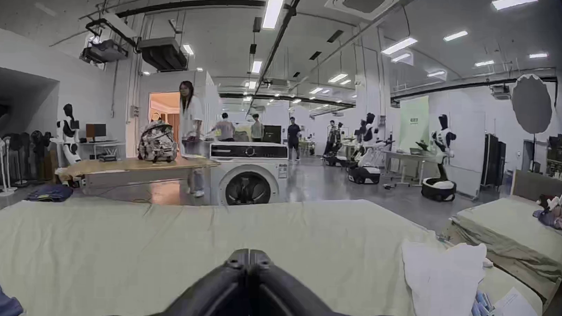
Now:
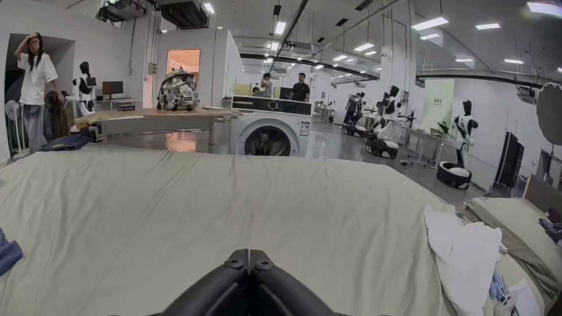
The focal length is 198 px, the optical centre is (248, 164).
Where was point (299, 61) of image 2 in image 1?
[277, 97]
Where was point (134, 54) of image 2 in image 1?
[117, 96]
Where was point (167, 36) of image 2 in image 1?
[148, 79]
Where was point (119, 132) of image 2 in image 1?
[102, 183]
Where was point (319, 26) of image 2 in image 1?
[294, 61]
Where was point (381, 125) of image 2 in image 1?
[361, 153]
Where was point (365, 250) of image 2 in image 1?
[338, 297]
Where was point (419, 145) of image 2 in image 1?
[400, 166]
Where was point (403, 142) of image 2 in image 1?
[385, 166]
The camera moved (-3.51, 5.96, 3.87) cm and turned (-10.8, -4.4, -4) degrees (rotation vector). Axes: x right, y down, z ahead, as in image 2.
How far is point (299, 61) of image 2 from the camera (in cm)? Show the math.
Match in image 1: (277, 97)
Lens distortion: too large to triangulate
Depth: about 706.7 cm
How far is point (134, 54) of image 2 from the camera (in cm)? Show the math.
Match in image 1: (117, 96)
Lens distortion: too large to triangulate
Depth: about 482.9 cm
